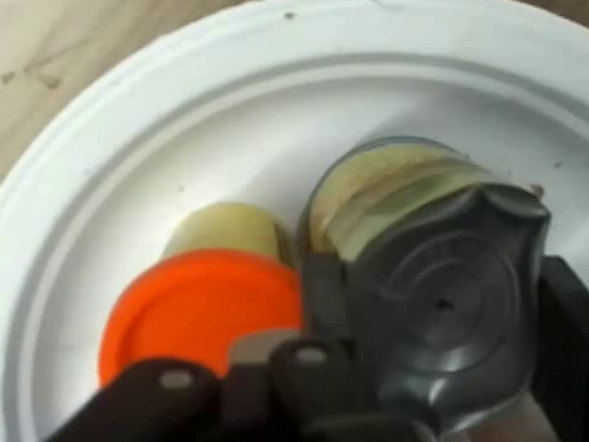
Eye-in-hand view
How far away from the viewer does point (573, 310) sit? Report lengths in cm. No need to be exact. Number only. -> 15
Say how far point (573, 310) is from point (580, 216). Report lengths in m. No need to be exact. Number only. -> 0.09
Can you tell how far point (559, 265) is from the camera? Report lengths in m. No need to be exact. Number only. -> 0.16
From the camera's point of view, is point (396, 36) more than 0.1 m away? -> Yes
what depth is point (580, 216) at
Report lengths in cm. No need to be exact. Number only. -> 23
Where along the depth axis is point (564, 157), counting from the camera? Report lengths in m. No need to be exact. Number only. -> 0.23
